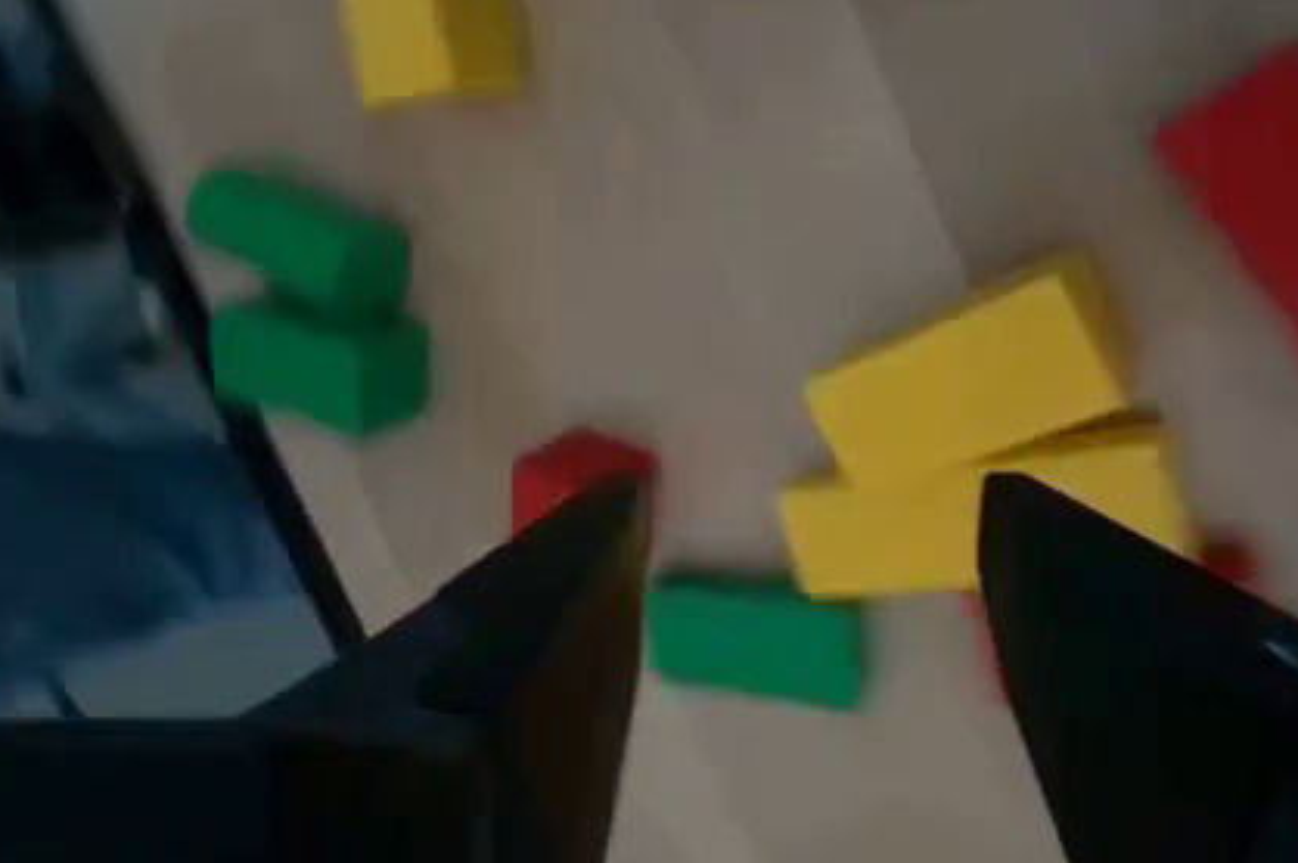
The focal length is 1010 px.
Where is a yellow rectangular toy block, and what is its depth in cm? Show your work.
Position in the image: (1004, 374)
Opposite edges: (945, 316), (993, 451)
Apparent size = √((993 − 945)² + (451 − 316)²) = 143 px
Real size ≈ 2.9 cm
Distance = focal length × real size ÷ apparent size = 1010 × 2.9 ÷ 143 = 20.5 cm
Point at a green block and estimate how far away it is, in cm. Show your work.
Position in the image: (743, 637)
Opposite edges: (748, 692), (767, 578)
Apparent size = √((767 − 748)² + (692 − 578)²) = 116 px
Real size ≈ 3.0 cm
Distance = focal length × real size ÷ apparent size = 1010 × 3.0 ÷ 116 = 26.1 cm
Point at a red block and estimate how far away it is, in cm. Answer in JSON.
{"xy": [1274, 156], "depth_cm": 18.4}
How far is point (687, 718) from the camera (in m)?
0.294
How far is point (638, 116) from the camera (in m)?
0.253
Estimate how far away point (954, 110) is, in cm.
22.0
